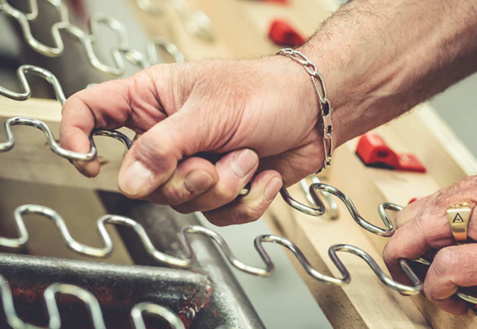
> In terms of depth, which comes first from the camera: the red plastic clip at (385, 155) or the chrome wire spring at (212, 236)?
The chrome wire spring
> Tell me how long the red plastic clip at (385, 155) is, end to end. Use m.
0.048 m
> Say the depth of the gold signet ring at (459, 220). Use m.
0.345 m
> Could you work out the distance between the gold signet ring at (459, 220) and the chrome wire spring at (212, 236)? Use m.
0.129 m
